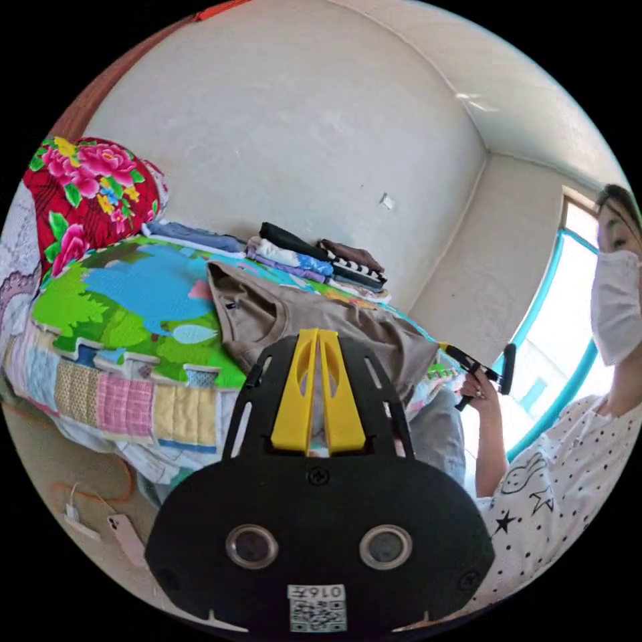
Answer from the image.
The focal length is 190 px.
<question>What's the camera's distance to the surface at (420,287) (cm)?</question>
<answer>180.0</answer>
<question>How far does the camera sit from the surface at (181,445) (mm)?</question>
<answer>152</answer>
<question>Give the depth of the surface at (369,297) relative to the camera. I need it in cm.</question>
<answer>99.4</answer>
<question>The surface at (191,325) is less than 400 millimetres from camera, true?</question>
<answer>Yes.</answer>
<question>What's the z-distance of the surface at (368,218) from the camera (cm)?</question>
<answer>113.1</answer>
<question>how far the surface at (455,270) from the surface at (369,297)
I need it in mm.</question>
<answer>1286</answer>
